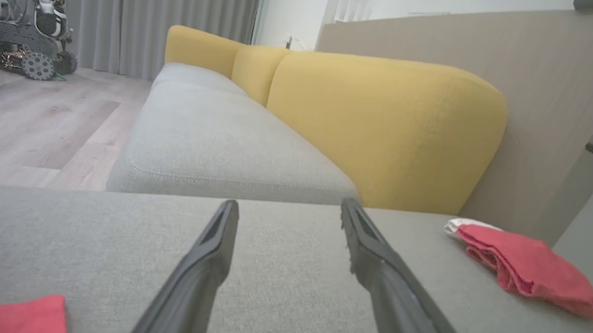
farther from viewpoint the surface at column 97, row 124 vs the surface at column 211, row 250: the surface at column 97, row 124
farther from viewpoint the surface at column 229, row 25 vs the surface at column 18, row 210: the surface at column 229, row 25
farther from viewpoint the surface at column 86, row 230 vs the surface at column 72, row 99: the surface at column 72, row 99
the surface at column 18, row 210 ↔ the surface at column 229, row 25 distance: 348.6cm
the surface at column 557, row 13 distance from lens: 64.8cm
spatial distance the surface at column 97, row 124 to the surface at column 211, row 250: 173.0cm
